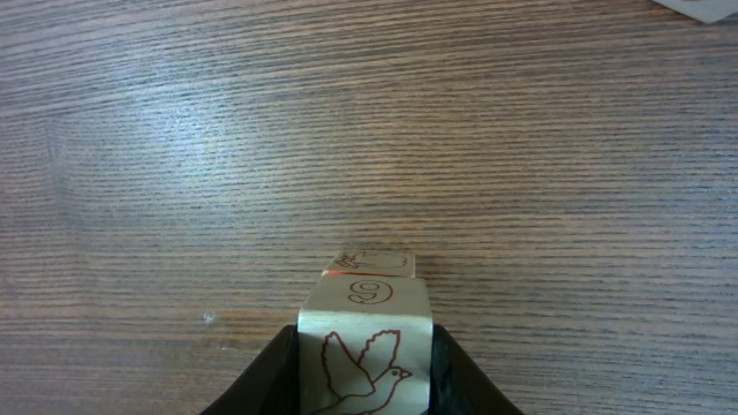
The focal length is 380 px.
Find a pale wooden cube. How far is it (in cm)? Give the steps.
Pixel: (354, 263)
Endpoints: (331, 262), (414, 264)
Apparent size = √((414 − 331)² + (264 − 262)²) = 83 px
Physical size ≈ 2.9 cm
Distance from the camera = focal length × physical size / apparent size = 380 × 2.9 / 83 = 13.3 cm
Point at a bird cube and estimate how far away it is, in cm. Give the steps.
Pixel: (364, 322)
Endpoints: (300, 345), (430, 345)
Apparent size = 430 − 300 = 130 px
Physical size ≈ 2.9 cm
Distance from the camera = focal length × physical size / apparent size = 380 × 2.9 / 130 = 8.5 cm
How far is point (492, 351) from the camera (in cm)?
14.7
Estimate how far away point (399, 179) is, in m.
0.143
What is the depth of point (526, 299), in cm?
14.2
